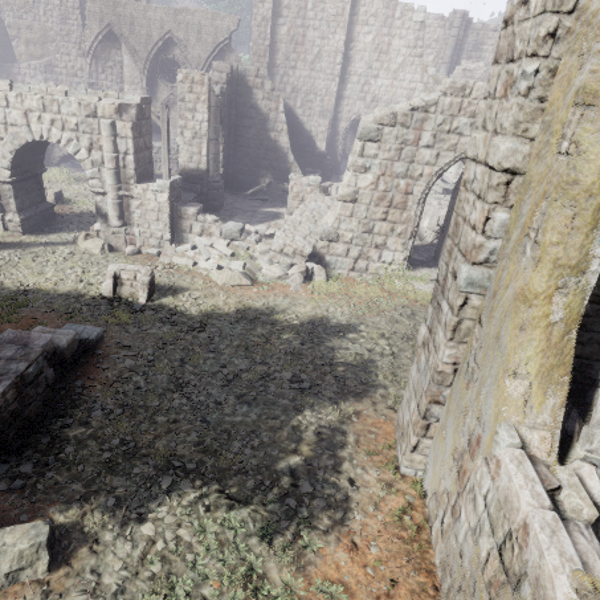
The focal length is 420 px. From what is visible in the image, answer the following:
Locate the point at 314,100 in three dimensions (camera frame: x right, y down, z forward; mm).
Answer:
(888, -14138, 31699)

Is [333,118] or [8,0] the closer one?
[333,118]

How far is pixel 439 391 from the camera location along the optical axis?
615cm

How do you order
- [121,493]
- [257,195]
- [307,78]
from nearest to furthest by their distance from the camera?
[121,493] < [257,195] < [307,78]

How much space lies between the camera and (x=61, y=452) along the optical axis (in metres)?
6.41

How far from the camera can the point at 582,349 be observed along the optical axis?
237 inches

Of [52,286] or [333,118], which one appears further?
[333,118]

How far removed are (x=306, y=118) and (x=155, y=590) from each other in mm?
32247

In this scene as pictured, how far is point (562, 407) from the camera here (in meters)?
4.37

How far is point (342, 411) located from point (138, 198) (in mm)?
10952

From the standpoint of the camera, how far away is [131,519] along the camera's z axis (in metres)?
5.45

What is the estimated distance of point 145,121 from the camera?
1531 cm

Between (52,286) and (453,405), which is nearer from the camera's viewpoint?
(453,405)

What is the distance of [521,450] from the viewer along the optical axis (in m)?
4.10

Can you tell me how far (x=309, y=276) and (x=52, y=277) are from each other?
819 cm

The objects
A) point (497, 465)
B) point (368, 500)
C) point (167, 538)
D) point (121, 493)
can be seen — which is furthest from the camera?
point (368, 500)

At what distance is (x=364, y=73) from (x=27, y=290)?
1072 inches

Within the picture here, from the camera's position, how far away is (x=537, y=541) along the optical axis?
3.27 metres

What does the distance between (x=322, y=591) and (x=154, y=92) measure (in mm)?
34712

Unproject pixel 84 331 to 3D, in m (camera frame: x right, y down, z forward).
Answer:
(-4.93, 0.75, 9.32)

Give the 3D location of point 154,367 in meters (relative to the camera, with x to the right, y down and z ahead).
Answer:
(-3.14, 1.47, 8.78)

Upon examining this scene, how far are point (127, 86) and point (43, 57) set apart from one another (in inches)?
514

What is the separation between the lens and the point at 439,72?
38.5 m
